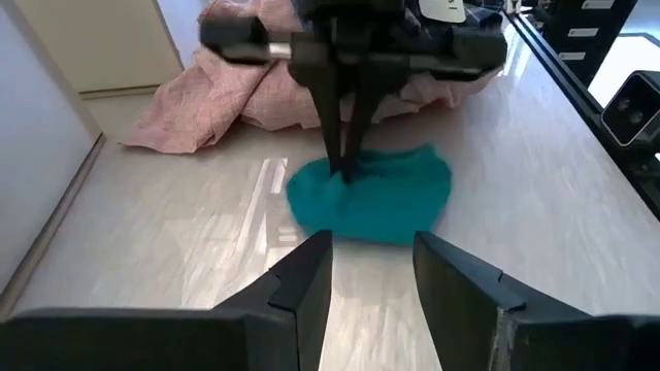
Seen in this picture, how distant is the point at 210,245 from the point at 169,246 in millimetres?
29

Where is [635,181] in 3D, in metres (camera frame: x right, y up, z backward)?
(0.226, 0.005, -0.246)

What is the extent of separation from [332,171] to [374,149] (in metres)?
0.065

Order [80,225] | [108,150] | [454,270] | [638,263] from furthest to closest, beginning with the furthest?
[108,150]
[80,225]
[638,263]
[454,270]

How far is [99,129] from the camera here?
1.031ft

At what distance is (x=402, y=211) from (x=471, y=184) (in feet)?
0.228

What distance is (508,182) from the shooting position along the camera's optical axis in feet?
0.831

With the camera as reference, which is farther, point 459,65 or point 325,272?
point 459,65

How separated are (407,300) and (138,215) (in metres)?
0.201

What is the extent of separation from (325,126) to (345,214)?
61 millimetres

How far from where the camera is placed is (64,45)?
32.9 cm

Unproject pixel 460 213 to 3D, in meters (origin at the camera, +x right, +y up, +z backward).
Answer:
(0.090, -0.018, -0.236)

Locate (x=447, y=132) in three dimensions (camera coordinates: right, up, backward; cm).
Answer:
(10.2, 5.1, -29.9)

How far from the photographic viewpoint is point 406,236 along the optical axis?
21.3 centimetres

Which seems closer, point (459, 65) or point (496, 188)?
point (459, 65)

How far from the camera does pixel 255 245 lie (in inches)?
8.85

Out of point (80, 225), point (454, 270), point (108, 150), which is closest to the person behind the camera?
point (454, 270)

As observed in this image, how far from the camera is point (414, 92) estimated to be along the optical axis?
273 millimetres

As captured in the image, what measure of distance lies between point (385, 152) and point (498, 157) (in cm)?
9.3

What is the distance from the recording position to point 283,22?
0.273 metres

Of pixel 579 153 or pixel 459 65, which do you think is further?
pixel 579 153

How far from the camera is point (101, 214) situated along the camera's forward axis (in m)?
0.250

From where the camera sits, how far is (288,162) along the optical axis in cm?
28.1
